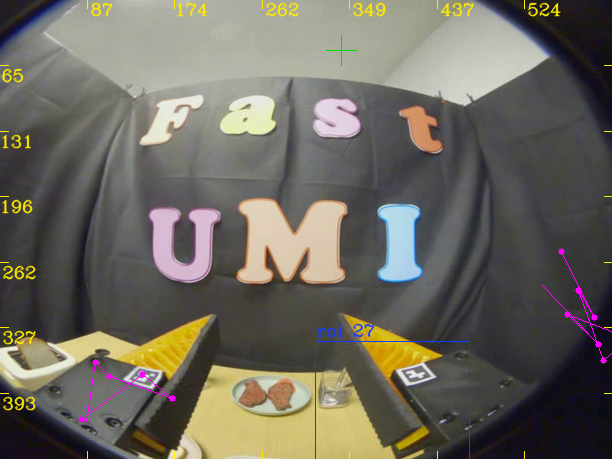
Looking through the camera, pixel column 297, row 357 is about 0.694m away.
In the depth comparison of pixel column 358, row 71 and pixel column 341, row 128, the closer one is pixel column 341, row 128.
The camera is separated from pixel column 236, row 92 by 0.769m.
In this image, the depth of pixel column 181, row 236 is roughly 0.710m.
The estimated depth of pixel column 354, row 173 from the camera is 0.741m.
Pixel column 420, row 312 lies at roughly 0.687m from the camera.
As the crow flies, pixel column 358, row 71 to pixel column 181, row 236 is 1.993m.
